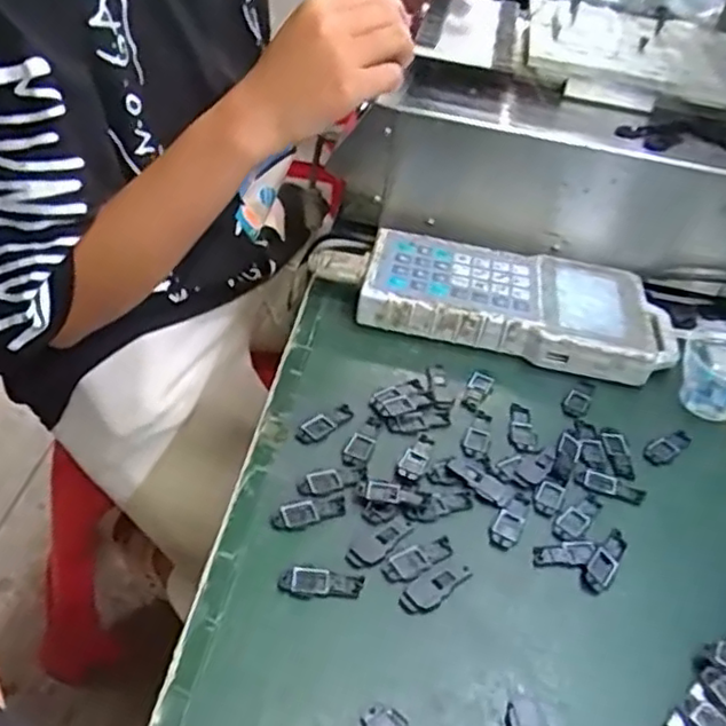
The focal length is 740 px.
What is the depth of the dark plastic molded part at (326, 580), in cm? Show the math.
Edges: (278, 580), (362, 587)
True size ~ 4.1 cm
Apparent size = sqrt((362 - 278)**2 + (587 - 580)**2) = 84 px
Distance = focal length * true size / apparent size = 740 * 4.1 / 84 = 36.1 cm
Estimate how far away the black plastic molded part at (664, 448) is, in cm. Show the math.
Edges: (682, 430), (649, 463)
True size ~ 2.9 cm
Apparent size = sqrt((682 - 649)**2 + (463 - 430)**2) = 47 px
Distance = focal length * true size / apparent size = 740 * 2.9 / 47 = 45.7 cm
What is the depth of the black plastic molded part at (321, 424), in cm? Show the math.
Edges: (298, 441), (347, 405)
True size ~ 3.7 cm
Apparent size = sqrt((347 - 298)**2 + (441 - 405)**2) = 61 px
Distance = focal length * true size / apparent size = 740 * 3.7 / 61 = 44.9 cm
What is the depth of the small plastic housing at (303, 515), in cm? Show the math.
Edges: (270, 522), (345, 505)
True size ~ 4.0 cm
Apparent size = sqrt((345 - 270)**2 + (522 - 505)**2) = 77 px
Distance = focal length * true size / apparent size = 740 * 4.0 / 77 = 38.4 cm
